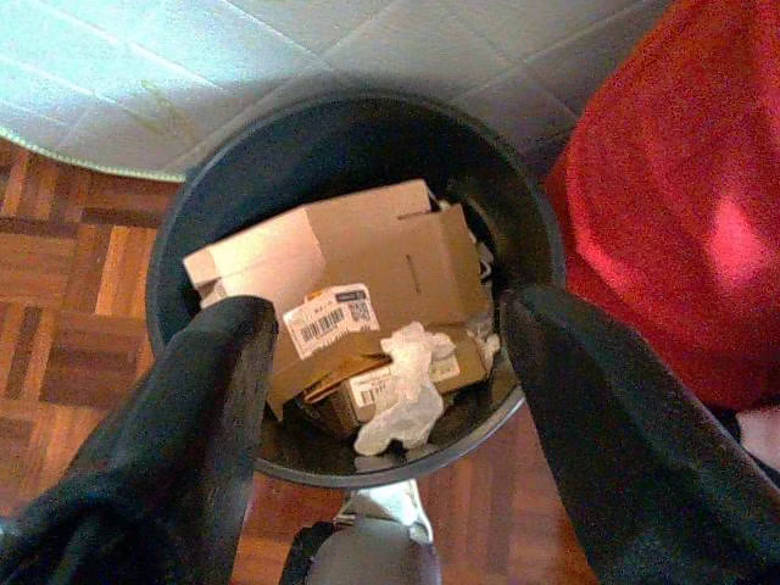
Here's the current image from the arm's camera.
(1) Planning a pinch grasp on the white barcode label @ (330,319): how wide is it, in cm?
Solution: 4.8 cm.
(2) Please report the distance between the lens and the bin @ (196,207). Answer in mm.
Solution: 403 mm.
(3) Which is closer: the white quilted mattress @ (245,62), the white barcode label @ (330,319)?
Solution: The white quilted mattress.
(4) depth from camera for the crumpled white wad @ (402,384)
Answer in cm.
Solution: 40.6 cm.
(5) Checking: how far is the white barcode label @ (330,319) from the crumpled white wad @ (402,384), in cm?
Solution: 8.9 cm.
